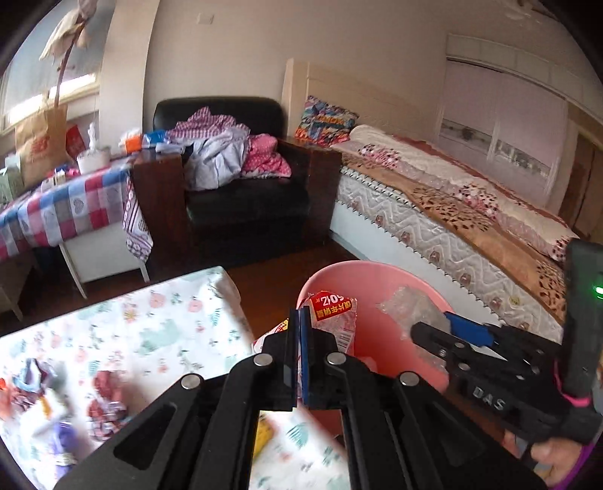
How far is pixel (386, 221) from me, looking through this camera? Approx. 95.9 centimeters.
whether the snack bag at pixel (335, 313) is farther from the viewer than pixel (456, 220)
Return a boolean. False
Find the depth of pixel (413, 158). Approx. 105.8 centimeters.
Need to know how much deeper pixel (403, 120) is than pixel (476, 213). Approx. 117.2 centimeters.
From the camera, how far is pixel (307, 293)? Approx. 27.4 centimeters.
